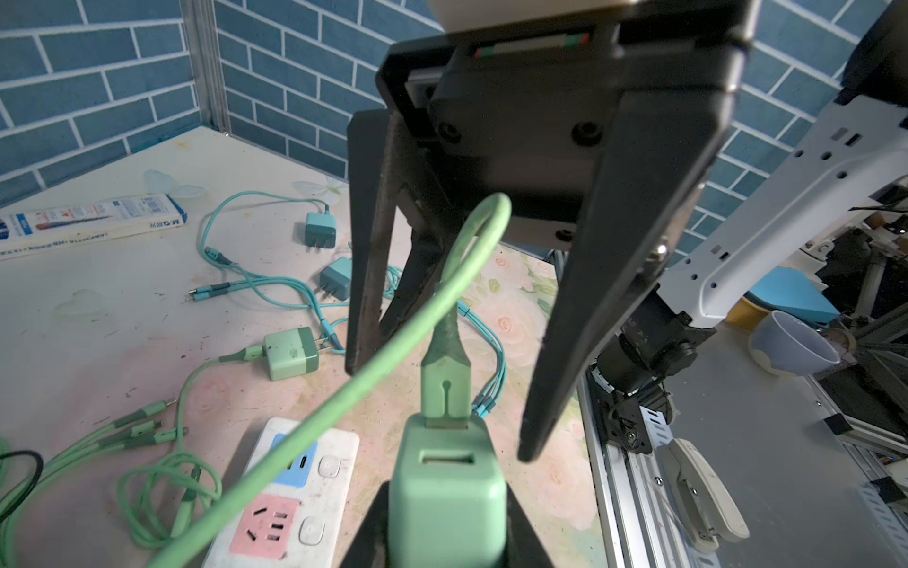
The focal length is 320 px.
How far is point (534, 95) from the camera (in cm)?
7.7
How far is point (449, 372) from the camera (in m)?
0.09
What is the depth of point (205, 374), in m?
0.30
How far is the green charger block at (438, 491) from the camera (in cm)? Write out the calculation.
Physical size: about 2.5 cm
Opposite edges: (389, 491), (506, 491)
Size in the image = 506 - 389 = 117 px
Depth = focal length * physical size / size in the image = 320 * 2.5 / 117 = 6.8 cm
